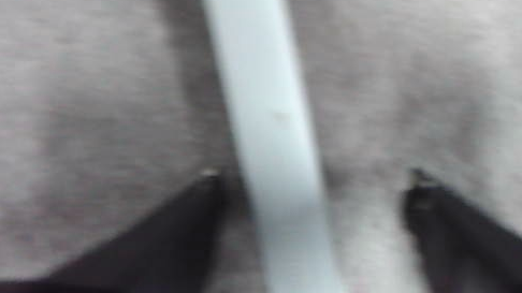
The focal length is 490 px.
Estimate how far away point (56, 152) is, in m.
0.133
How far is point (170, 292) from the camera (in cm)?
9.5
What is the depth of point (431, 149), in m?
0.142
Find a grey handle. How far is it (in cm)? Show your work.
Location: (265, 99)
Opposite edges: (222, 85), (300, 68)
Size in pixels = sqrt((300 - 222)^2 + (85 - 68)^2) = 80 px
True size: about 1.8 cm
Distance from the camera = focal length * true size / size in pixels = 490 * 1.8 / 80 = 11.0 cm
